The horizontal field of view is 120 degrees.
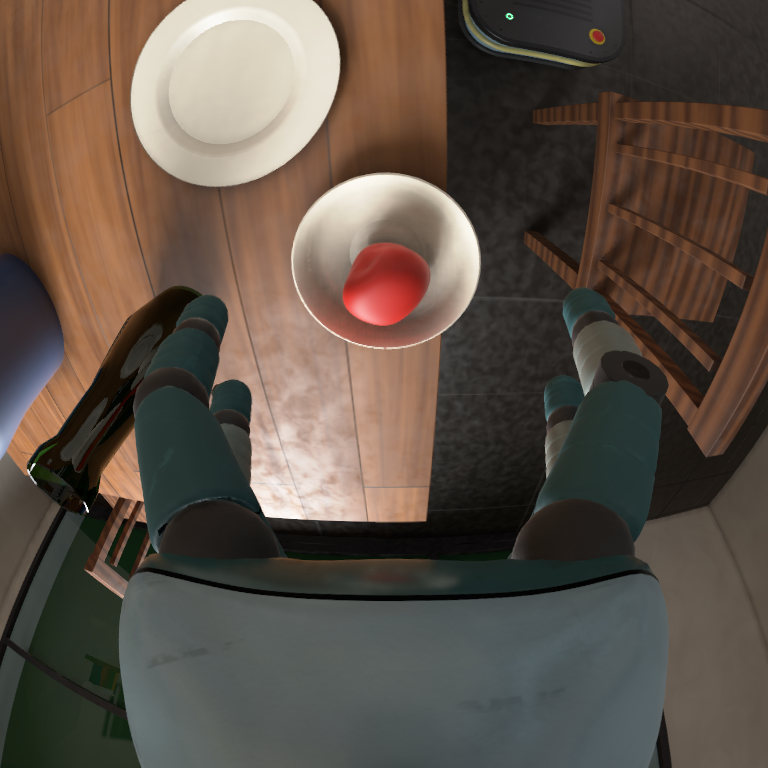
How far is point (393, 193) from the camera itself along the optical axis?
332 millimetres

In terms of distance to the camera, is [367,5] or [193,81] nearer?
[367,5]

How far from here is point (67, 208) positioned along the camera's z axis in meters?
0.33

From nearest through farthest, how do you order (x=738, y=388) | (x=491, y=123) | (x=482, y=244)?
(x=738, y=388), (x=491, y=123), (x=482, y=244)

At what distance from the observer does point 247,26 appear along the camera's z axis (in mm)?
222

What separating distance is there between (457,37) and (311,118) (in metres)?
0.93

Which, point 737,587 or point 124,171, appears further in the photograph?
point 737,587

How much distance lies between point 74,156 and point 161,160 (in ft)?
0.54

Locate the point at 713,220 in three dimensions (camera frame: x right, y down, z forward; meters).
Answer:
(0.796, -0.395, 0.564)

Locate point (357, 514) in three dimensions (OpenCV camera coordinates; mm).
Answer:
(-53, 263, 704)

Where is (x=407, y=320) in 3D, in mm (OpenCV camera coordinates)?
(27, -73, 416)

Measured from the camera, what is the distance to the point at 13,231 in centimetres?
33.0

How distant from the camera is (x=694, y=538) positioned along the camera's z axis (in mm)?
2089

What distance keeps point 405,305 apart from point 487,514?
6.901 feet

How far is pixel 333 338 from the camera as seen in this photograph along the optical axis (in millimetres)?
458

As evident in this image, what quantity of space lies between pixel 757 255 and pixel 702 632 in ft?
8.19

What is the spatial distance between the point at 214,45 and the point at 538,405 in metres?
1.67

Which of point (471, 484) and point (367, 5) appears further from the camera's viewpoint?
point (471, 484)

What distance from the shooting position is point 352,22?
23.1 cm

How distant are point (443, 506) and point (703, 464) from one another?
1990 millimetres

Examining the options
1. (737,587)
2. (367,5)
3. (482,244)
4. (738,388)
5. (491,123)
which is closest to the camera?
(367,5)

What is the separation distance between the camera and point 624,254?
65.5 cm

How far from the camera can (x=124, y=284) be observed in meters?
0.41
